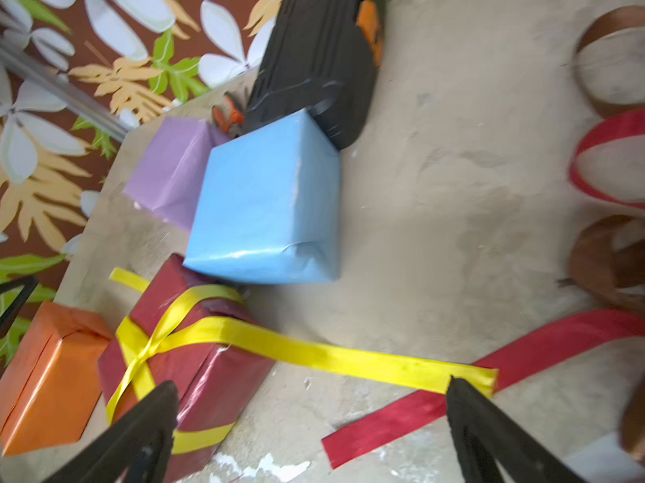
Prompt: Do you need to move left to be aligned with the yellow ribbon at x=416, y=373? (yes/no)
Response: no

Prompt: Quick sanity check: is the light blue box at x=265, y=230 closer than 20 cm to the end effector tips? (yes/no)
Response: yes

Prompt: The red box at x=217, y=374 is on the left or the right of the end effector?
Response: left

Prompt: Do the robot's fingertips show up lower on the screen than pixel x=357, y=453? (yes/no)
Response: no

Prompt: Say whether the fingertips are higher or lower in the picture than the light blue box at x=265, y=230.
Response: lower

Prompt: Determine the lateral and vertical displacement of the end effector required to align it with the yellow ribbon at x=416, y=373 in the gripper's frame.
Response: right by 0.077 m, down by 0.084 m

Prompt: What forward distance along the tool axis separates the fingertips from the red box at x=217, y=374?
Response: 0.082 m

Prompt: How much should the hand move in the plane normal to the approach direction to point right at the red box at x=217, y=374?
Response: left by 0.074 m, down by 0.094 m

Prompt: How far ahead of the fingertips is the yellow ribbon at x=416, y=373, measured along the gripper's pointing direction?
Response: 0.077 m

